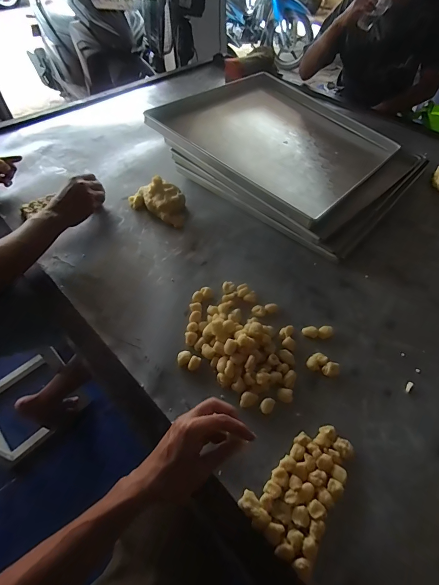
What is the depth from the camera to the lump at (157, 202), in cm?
78.6
